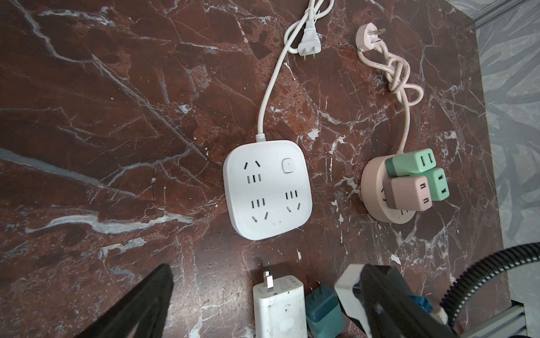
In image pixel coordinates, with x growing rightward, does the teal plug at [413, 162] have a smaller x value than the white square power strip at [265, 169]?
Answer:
no
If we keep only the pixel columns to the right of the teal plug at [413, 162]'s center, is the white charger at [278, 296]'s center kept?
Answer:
no
